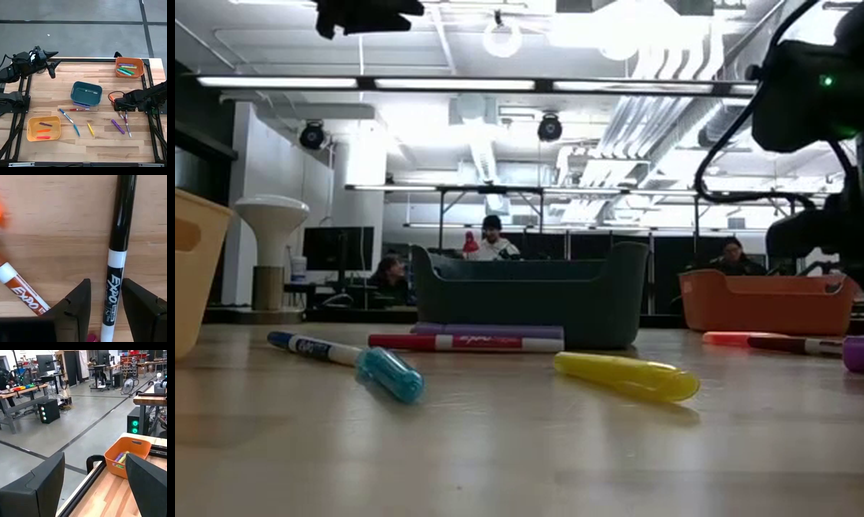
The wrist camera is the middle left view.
The range from the camera to the black marker near [118, 244] is 87 millimetres.
The straight-line distance between the spot at [31, 248] and the black marker near [118, 244] is 56 millimetres.
The estimated depth of the spot at [86, 190] from the camera is 84 millimetres.
The Euclidean distance from the spot at [86, 190] to the spot at [87, 275] measures 54 millimetres.
From the lens, the spot at [87, 275] is about 105 millimetres away.
From where the picture was taken, the spot at [31, 248] is about 100 millimetres away.
